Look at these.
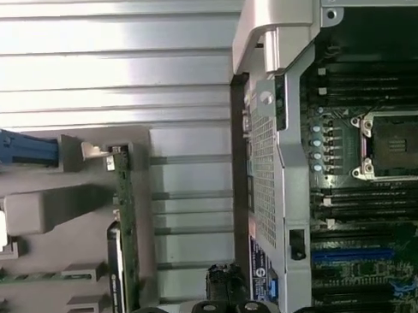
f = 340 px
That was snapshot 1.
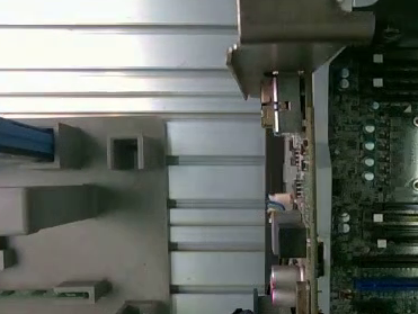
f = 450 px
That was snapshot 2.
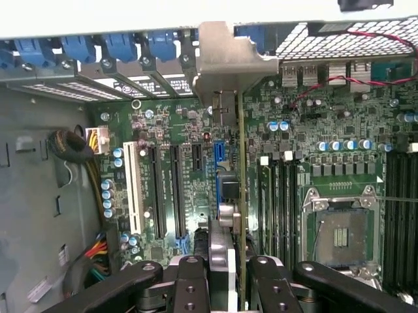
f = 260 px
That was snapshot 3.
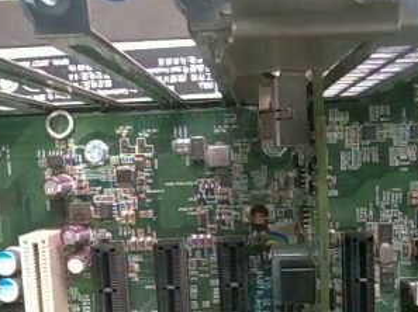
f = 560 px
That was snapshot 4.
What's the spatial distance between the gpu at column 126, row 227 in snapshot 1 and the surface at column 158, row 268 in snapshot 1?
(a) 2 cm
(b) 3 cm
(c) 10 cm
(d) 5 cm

c

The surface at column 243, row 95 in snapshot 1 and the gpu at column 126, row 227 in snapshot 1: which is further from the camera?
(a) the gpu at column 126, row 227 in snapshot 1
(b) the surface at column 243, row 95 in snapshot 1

b

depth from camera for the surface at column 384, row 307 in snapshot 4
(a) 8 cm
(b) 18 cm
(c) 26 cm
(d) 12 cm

b

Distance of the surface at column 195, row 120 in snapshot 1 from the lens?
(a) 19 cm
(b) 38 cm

b

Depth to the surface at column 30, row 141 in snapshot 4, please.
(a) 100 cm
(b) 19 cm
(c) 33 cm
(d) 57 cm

b

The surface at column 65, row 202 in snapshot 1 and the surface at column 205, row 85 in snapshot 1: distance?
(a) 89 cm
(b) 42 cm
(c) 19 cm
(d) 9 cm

c

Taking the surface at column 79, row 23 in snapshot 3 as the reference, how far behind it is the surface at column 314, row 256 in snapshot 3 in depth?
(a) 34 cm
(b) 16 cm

b

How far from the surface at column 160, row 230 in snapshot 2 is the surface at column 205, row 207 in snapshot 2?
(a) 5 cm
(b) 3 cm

a

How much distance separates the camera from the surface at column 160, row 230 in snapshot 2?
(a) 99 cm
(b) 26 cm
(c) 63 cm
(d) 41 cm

d

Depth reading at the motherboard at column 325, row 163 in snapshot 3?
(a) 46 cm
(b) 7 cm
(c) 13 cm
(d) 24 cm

d

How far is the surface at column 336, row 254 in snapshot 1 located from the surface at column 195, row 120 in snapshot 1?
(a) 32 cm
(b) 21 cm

b

